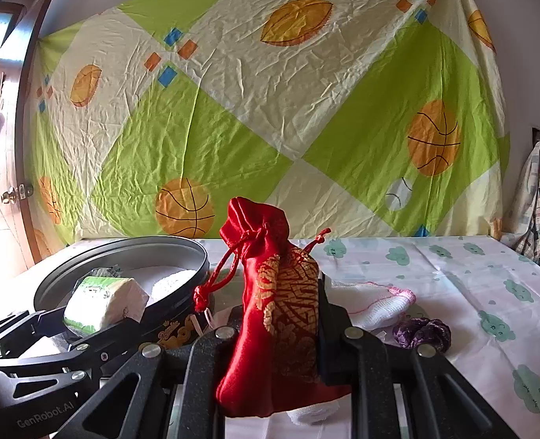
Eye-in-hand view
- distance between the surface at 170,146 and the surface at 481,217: 27.8 inches.
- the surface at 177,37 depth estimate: 15.4 inches.
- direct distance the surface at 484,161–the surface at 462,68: 8.5 inches.
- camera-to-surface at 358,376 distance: 2.3 inches.
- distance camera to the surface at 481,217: 15.5 inches.
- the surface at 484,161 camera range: 14.0 inches.
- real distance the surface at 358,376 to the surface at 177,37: 23.7 inches.
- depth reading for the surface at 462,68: 12.8 inches.
